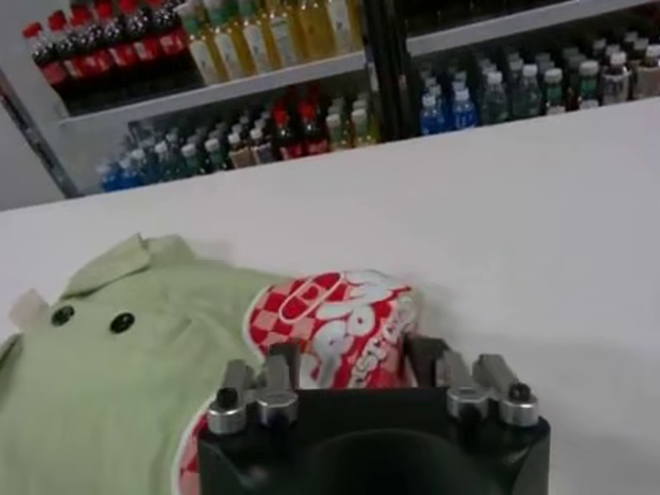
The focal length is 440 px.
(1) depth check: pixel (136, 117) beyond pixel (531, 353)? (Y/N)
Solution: Y
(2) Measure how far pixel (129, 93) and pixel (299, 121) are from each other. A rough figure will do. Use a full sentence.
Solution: Measured in 3D, the distance from pixel (129, 93) to pixel (299, 121) is 0.5 m.
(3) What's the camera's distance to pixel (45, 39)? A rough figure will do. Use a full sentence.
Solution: Pixel (45, 39) appears at a camera distance of 1.2 m.
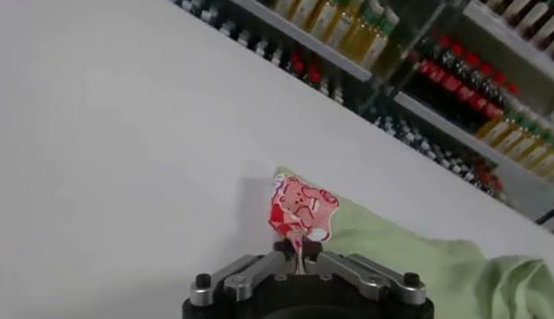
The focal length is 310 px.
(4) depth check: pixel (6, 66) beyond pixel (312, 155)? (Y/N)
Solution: N
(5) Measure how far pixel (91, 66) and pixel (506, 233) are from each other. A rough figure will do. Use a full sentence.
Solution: Measured in 3D, the distance from pixel (91, 66) to pixel (506, 233) is 0.6 m.
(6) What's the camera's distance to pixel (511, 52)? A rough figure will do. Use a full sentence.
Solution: Pixel (511, 52) appears at a camera distance of 1.4 m.
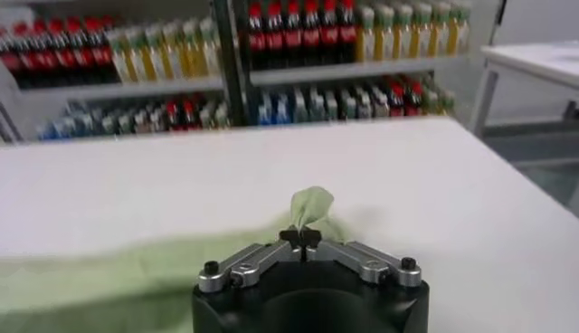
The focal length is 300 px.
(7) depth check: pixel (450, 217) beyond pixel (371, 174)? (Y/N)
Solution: N
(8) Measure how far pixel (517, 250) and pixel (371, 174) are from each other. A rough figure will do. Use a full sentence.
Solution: Measured in 3D, the distance from pixel (517, 250) to pixel (371, 174) is 0.2 m.
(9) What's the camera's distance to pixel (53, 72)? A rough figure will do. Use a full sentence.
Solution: Pixel (53, 72) appears at a camera distance of 1.2 m.
